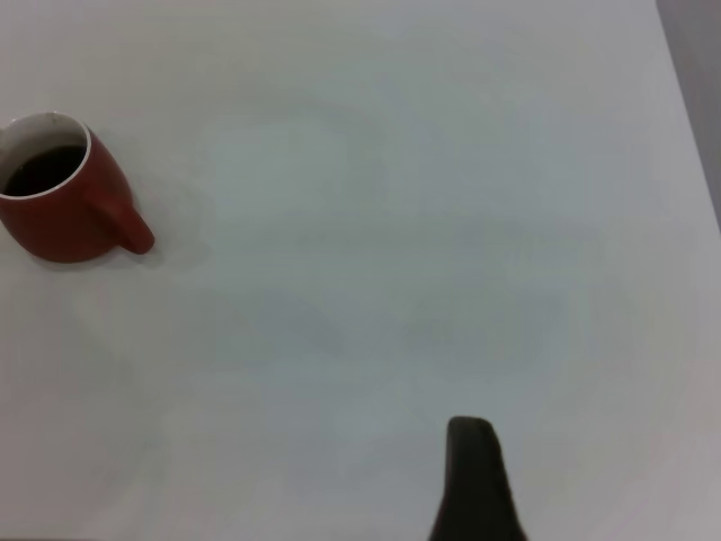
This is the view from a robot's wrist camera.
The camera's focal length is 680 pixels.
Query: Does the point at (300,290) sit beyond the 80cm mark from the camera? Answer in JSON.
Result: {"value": false}
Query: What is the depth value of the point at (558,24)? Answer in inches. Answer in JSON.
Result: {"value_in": 27.4}
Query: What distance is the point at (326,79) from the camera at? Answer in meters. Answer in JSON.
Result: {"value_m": 0.659}
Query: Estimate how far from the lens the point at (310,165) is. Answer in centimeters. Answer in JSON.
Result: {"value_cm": 60.8}
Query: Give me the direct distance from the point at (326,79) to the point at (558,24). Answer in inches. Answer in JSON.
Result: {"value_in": 9.6}
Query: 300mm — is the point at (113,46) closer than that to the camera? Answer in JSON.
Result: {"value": false}
